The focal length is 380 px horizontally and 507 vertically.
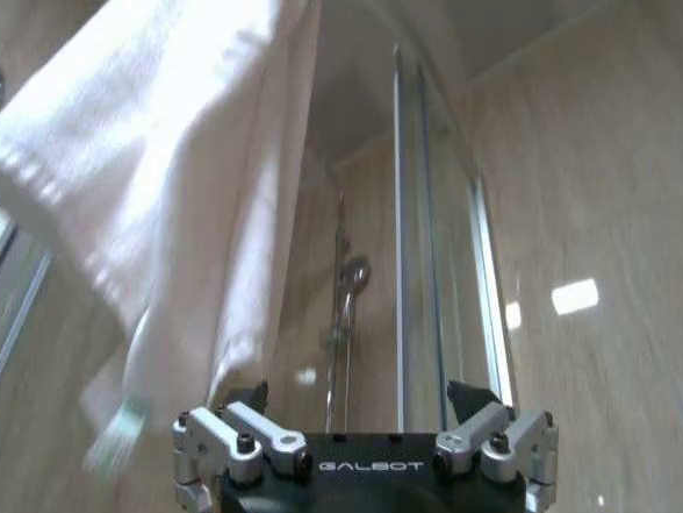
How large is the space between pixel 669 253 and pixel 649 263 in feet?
0.114

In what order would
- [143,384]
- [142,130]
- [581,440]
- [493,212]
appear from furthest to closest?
[493,212] → [581,440] → [142,130] → [143,384]

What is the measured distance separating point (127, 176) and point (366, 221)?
3.101 ft

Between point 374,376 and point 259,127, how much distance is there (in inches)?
29.98

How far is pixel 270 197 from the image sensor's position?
1.266ft

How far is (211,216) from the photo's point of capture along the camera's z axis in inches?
13.61

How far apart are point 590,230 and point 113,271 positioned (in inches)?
37.10

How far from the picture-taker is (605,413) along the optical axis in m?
0.722

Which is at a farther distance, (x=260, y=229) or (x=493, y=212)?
(x=493, y=212)

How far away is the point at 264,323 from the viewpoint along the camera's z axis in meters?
0.332

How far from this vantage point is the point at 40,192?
291 mm

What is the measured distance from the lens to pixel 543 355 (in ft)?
2.711

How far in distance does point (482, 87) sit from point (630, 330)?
0.654 meters

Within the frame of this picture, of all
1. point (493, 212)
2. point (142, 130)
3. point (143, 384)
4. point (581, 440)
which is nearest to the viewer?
point (143, 384)

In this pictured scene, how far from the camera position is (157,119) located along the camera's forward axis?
1.209 feet

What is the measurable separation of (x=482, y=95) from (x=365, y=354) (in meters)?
0.680

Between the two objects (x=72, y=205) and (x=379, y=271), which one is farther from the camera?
(x=379, y=271)

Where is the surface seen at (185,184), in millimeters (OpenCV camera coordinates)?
(-134, -46, 324)

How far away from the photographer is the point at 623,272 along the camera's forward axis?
0.794m

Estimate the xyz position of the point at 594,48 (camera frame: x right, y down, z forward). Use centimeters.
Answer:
(67.6, -41.7, 101.5)

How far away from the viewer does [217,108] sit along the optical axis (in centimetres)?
36.0

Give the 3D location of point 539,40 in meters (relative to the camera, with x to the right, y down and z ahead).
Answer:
(0.575, -0.471, 1.103)

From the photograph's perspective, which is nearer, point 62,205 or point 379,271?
point 62,205
